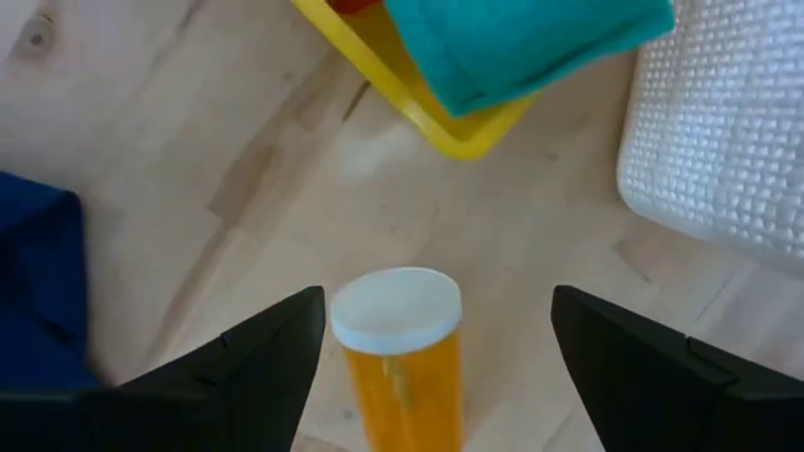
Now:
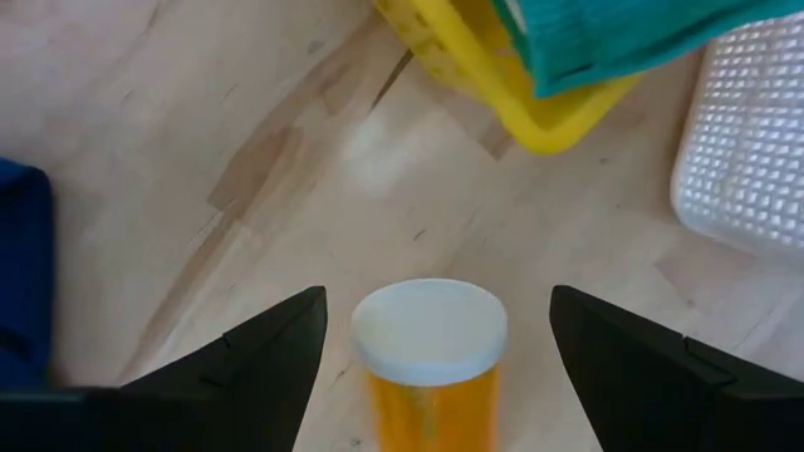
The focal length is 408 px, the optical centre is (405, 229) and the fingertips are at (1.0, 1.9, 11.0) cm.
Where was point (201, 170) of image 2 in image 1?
[201, 186]
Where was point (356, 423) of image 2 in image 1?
[346, 398]
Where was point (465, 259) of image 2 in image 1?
[435, 248]
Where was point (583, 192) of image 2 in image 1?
[537, 186]
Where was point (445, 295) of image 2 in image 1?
[415, 280]
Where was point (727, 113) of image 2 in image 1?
[656, 110]
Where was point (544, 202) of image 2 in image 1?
[502, 196]
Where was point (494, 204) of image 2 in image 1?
[456, 199]
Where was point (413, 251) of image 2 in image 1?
[389, 244]
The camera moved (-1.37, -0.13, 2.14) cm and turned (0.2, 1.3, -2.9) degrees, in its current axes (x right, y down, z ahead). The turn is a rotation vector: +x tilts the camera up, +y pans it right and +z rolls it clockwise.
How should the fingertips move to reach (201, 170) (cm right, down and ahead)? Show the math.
Same point in image 1: (201, 186)
Lens distortion: small
Corrected for the turn = (201, 186) rotated by (-0.2, -1.3, 2.9) degrees = (192, 176)
Disparity in x = 192 − 201 = -9 px, too small to triangulate
Estimated depth ≈ 11.4 cm
Right of the camera = (x − centre x) × depth / focal length = (201 − 405) × 11.4 / 408 = -5.7 cm
Down from the camera = (y − centre y) × depth / focal length = (170 − 229) × 11.4 / 408 = -1.6 cm
From the fingertips = (right, down, depth) − fingertips = (-5.7, -1.6, 11.4) − (1.0, 1.9, 11.0) = (-6.7, -3.5, 0.4) cm
If I closed now, would that point be between the fingertips? no
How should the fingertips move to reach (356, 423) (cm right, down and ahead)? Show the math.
Same point in image 1: (346, 398)
Lens distortion: small
Corrected for the turn = (346, 398) rotated by (-0.2, -1.3, 2.9) degrees = (328, 397)
Disparity in x = 328 − 356 = -28 px
Pixels from centre = 328 − 405 = -77 px
Depth = (focal length × move right − pixels from centre × move ahead) / disparity = (408 × (-1.37) − (-77) × 2.14) / (-28) = (-558.96 − (-164.78)) / (-28) = -394.18 / (-28) = 14.1 cm
Right of the camera = (x − centre x) × depth / focal length = (356 − 405) × 14.1 / 408 = -1.7 cm
Down from the camera = (y − centre y) × depth / focal length = (423 − 229) × 14.1 / 408 = 6.7 cm
From the fingertips = (right, down, depth) − fingertips = (-1.7, 6.7, 14.1) − (1.0, 1.9, 11.0) = (-2.7, 4.8, 3.1) cm
If I closed now, would that point be between the fingertips? no
